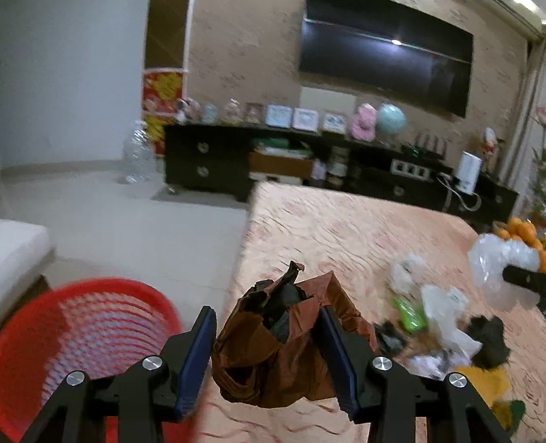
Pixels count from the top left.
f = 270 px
- depth of the spot at (277, 84): 1.62 metres.
- measured depth of the spot at (293, 126): 1.39 metres.
- Euclidean distance the spot at (394, 177) to the spot at (277, 84): 0.96 metres.
- Distance (the spot at (161, 388), the spot at (149, 183)): 1.87 metres.
- camera depth of the spot at (394, 177): 1.35 metres.
